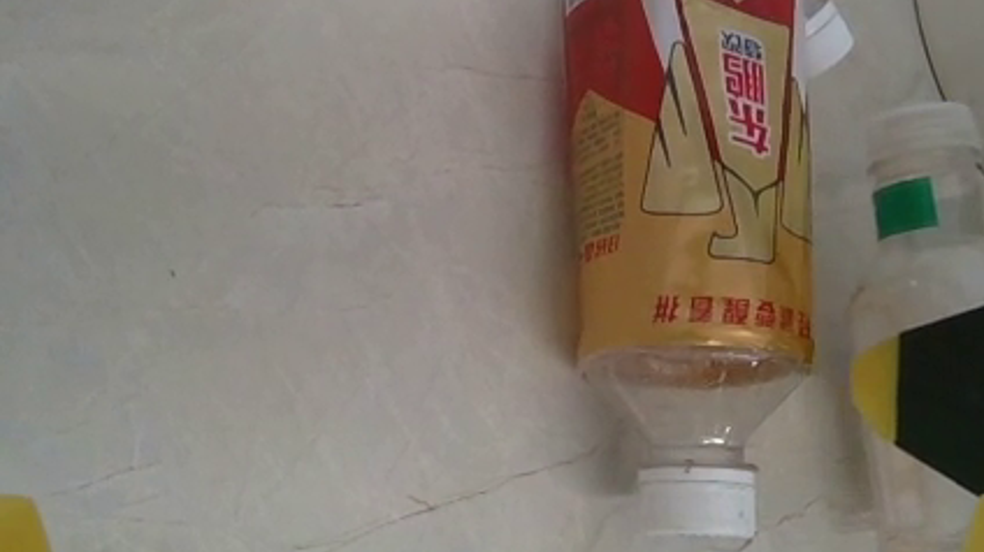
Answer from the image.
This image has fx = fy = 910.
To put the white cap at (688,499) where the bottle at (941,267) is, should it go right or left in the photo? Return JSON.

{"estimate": "right"}

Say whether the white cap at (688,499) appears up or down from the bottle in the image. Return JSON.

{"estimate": "down"}

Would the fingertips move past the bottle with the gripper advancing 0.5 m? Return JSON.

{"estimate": true}

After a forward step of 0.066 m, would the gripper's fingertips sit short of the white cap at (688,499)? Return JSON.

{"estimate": true}

